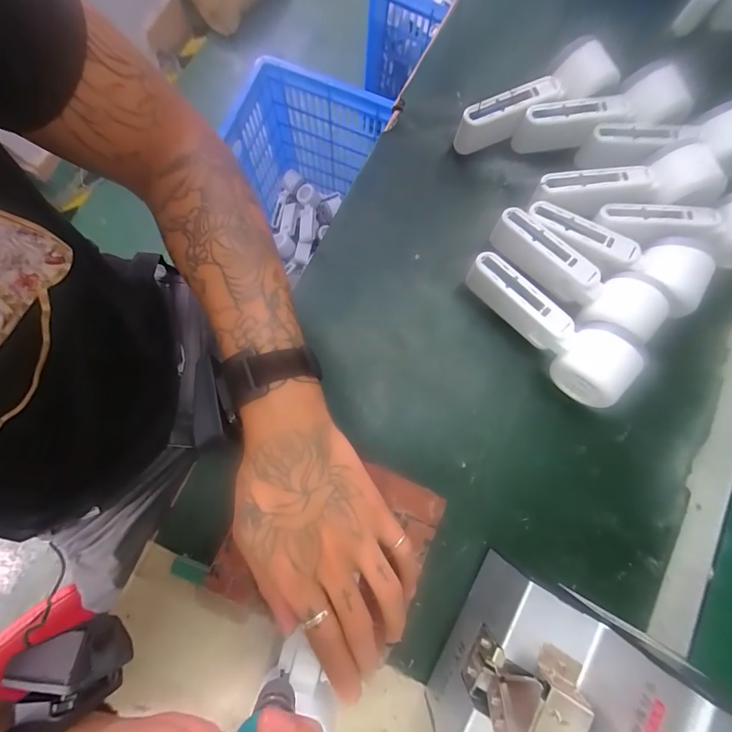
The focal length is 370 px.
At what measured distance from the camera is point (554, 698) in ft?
0.687

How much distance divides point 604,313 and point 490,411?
0.126 metres

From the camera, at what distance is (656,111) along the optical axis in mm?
341

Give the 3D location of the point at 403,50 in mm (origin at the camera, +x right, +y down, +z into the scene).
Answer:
(90, -746, 872)

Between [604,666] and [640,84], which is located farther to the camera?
[640,84]

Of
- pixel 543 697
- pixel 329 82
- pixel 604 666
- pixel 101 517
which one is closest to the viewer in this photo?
pixel 543 697

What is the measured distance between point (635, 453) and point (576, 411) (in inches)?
2.38

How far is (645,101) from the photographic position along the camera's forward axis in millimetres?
342

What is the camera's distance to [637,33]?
561 mm

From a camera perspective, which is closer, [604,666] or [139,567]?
[604,666]

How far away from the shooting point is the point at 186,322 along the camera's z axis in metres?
0.452

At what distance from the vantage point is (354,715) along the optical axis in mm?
291

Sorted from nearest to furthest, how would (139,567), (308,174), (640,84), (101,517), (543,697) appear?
(543,697) → (139,567) → (640,84) → (101,517) → (308,174)

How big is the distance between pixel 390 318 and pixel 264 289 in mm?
134

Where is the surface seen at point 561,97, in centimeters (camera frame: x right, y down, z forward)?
(18.5, -25.4, 34.9)

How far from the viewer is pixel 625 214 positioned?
1.096ft

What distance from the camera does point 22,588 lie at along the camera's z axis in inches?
36.62

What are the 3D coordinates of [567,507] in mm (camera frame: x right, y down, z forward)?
(181, 127, 331)

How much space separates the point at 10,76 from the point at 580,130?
430mm

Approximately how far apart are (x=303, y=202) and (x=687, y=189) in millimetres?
871

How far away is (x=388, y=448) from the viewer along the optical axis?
1.098 ft

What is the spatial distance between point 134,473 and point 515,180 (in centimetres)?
53.3
